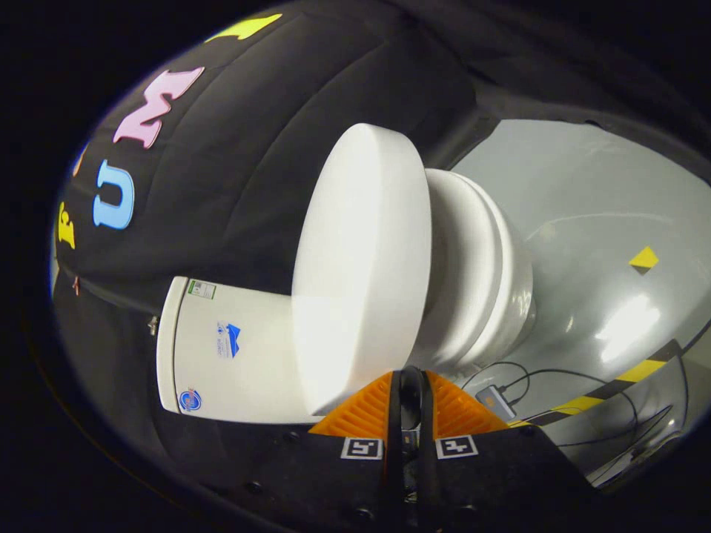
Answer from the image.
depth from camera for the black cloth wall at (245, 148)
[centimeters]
I'd estimate 58.7 cm.

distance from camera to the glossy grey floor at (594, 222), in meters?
That's 0.336 m.

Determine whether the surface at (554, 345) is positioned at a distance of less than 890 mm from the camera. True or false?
True

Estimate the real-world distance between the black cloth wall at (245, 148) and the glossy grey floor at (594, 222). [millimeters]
About 941 mm, straight-line.

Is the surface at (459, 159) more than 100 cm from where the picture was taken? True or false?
False

